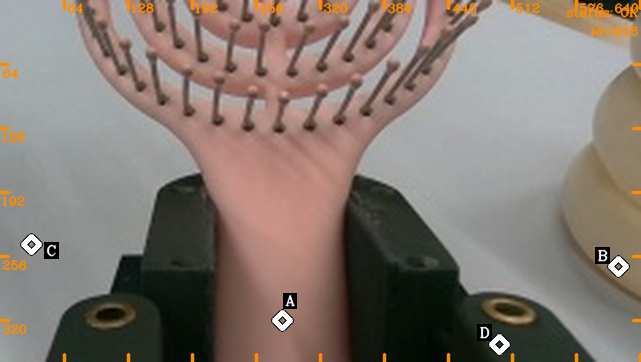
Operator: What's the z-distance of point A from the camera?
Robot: 9.2 centimeters
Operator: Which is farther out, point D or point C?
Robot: point C
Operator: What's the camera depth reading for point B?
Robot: 22.7 centimeters
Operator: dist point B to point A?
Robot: 17.6 centimeters
